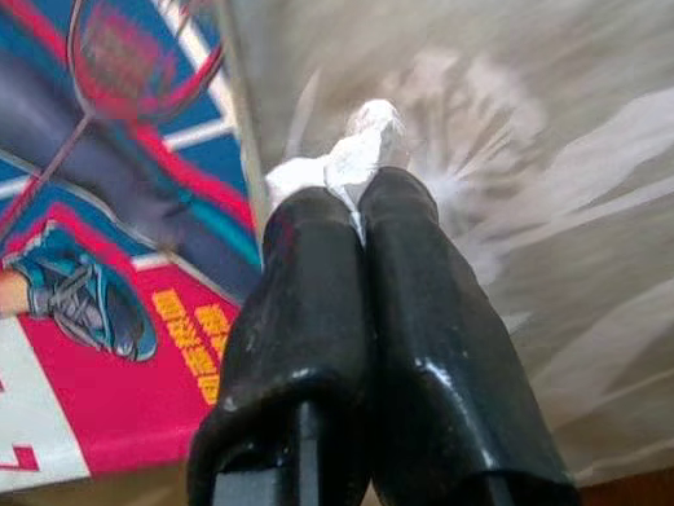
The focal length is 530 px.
Query: How far is the point at x=510, y=93 from where the picture was taken, in centimeters? Format: JSON
Result: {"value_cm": 13.1}
Query: Length of the straight line joining the point at x=247, y=150 and the point at x=532, y=84, in centimeters? Format: JSON
Result: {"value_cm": 7.4}
Query: How far into the scene is the point at x=102, y=260, counting from the camera, in centimeters? Format: JSON
Result: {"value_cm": 13.4}
Query: Quick check: how far is the point at x=102, y=260 from the point at x=576, y=300, in centimeters? Format: JSON
Result: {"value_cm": 12.5}
Query: Depth estimate for the point at x=461, y=13, please. Answer in centimeters. Format: JSON
Result: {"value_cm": 13.0}
